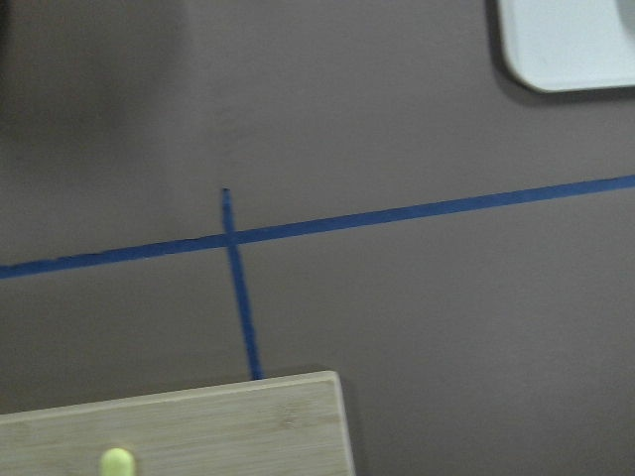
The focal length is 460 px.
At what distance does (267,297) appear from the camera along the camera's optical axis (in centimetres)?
35.3

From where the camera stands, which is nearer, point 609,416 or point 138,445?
point 138,445

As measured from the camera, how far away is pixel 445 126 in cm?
35.5

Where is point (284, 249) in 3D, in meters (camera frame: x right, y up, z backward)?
(-0.026, -0.007, -0.353)

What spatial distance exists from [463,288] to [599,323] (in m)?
0.115

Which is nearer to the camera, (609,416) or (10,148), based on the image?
(10,148)

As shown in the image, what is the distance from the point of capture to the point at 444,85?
0.354 metres

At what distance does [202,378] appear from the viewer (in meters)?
0.352

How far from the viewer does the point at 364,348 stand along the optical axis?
35.8cm

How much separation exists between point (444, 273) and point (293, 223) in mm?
123

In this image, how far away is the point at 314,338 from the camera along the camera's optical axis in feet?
1.167

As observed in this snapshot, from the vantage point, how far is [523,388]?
1.201 ft

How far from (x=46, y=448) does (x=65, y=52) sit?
11.43 inches

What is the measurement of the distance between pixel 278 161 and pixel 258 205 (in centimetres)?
3.7

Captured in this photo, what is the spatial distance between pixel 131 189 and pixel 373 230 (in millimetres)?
185

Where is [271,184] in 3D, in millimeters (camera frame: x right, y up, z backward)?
(-35, 42, -350)

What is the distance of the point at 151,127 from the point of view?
1.130 ft

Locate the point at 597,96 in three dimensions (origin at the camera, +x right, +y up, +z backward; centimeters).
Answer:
(21.9, 11.3, -36.1)

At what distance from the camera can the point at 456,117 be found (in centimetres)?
35.6

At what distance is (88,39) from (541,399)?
0.444 m

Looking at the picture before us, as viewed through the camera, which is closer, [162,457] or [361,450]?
[162,457]
